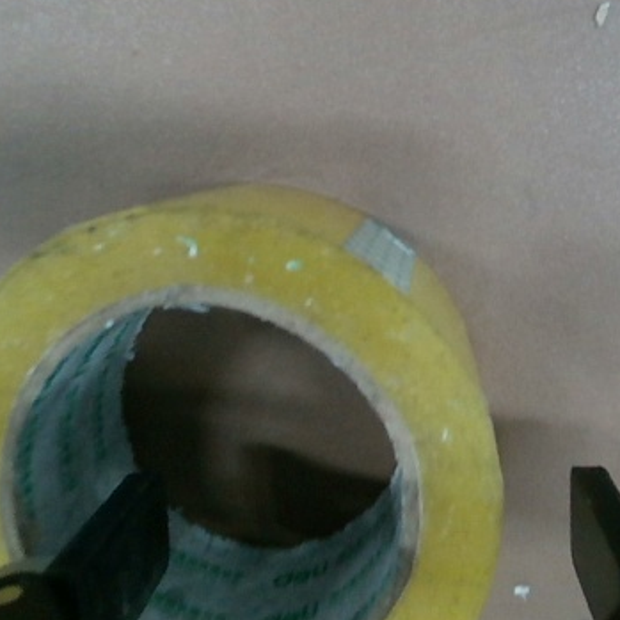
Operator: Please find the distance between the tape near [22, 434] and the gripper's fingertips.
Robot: 0.076 metres
